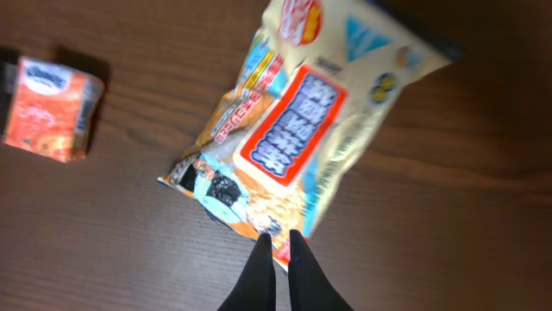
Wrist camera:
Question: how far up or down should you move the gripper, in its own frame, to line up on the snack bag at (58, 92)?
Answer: up: 0.025 m

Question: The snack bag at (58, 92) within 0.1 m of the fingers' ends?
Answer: no

